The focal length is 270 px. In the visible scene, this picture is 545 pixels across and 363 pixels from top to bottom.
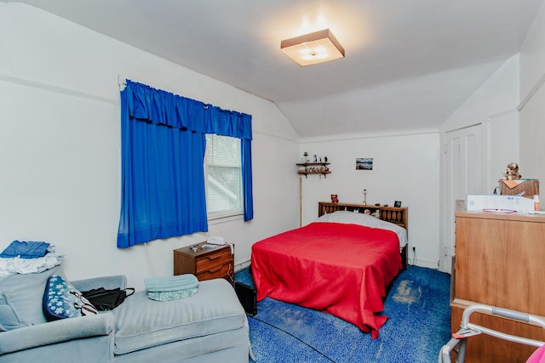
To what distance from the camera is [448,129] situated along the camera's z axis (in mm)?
3771

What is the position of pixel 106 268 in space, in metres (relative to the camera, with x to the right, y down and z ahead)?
(-1.52, 0.79, 2.46)

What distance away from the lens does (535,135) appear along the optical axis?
2213mm

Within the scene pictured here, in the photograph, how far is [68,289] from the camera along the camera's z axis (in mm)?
1742

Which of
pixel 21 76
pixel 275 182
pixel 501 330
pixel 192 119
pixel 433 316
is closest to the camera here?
pixel 501 330

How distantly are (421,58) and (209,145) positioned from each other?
2608 millimetres

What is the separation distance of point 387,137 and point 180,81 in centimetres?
328

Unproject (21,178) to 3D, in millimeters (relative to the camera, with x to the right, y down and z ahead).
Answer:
(-1879, -26, 2020)

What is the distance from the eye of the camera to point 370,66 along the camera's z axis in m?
3.06

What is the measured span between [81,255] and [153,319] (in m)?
1.07

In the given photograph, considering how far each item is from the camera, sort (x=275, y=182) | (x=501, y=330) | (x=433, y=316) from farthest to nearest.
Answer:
(x=275, y=182) → (x=433, y=316) → (x=501, y=330)

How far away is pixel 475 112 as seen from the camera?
3.29 m

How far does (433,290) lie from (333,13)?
3.19 metres

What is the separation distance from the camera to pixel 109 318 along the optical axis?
1525 millimetres

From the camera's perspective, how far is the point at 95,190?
7.89ft

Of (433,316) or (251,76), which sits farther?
(251,76)

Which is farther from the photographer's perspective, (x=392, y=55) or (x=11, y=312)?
(x=392, y=55)

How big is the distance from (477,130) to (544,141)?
1404mm

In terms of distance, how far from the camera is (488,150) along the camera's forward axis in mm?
3064

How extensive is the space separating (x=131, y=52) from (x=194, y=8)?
1019 mm

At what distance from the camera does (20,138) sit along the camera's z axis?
2.02 metres

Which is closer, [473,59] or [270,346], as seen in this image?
[270,346]

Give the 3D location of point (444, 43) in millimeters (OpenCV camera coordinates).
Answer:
(1608, -1286, 2514)
